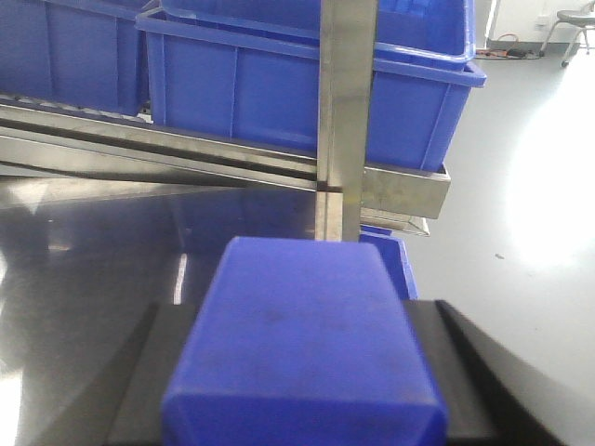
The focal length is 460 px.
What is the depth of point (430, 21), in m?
0.841
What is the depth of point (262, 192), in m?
0.624
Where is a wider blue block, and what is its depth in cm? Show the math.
Position in the image: (302, 355)
Opposite edges: (187, 341), (416, 341)
Size in pixels = 416 - 187 = 229 px
True size ≈ 3.9 cm
Depth = focal length × true size / size in pixels = 460 × 3.9 / 229 = 7.8 cm
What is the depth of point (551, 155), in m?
2.453
